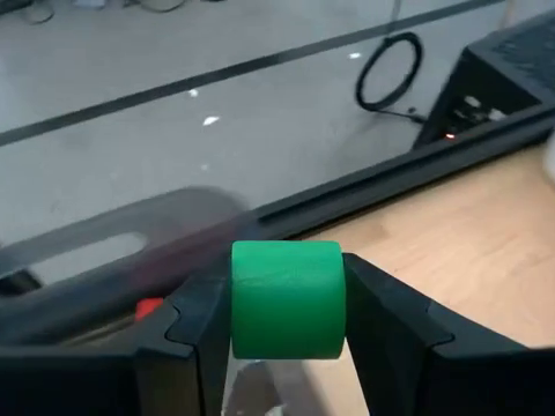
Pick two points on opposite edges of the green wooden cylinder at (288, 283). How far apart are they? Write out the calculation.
Physical size ≈ 3.1 cm
Edge pixels: (288, 240), (288, 358)
Apparent size = 358 - 240 = 118 px
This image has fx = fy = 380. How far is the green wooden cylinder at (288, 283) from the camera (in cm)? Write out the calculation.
Distance from the camera = focal length × physical size / apparent size = 380 × 3.1 / 118 = 10.0 cm
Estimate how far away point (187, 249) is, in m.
0.163
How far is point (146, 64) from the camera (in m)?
1.595
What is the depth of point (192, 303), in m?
0.074
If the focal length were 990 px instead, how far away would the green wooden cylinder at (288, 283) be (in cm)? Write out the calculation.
Distance from the camera = focal length × physical size / apparent size = 990 × 3.1 / 118 = 26.0 cm
